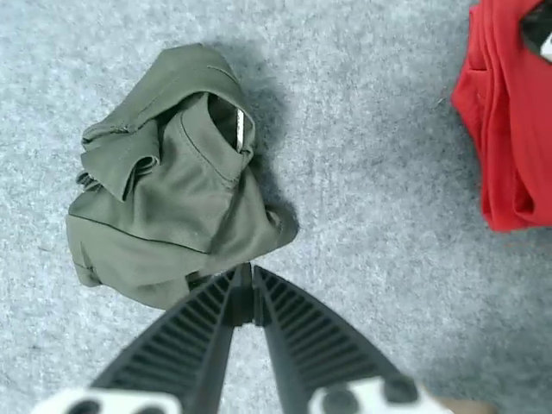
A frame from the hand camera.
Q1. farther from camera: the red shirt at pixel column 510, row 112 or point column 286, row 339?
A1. The red shirt at pixel column 510, row 112

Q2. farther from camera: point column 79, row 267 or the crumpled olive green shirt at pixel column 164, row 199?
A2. Point column 79, row 267

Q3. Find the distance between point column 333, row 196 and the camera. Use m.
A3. Approximately 0.263 m

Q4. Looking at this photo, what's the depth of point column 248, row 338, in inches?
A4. Approximately 11.0 in

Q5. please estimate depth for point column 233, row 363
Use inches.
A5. Approximately 11.1 in

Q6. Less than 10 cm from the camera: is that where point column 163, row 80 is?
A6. No

